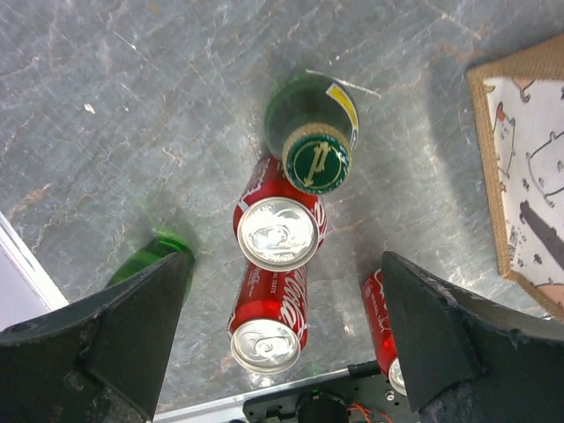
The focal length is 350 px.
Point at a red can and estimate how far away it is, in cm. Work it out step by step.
Position in the image: (267, 326)
Opposite edges: (231, 315), (305, 321)
Apparent span = sqrt((305 - 231)**2 + (321 - 315)**2) = 74 px
Physical span ~ 5.9 cm
Distance = focal length * physical span / apparent span = 350 * 5.9 / 74 = 27.9 cm
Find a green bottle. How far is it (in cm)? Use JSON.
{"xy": [312, 106], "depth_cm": 17.7}
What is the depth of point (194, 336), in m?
0.409
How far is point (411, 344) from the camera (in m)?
0.112
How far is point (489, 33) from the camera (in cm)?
27.7
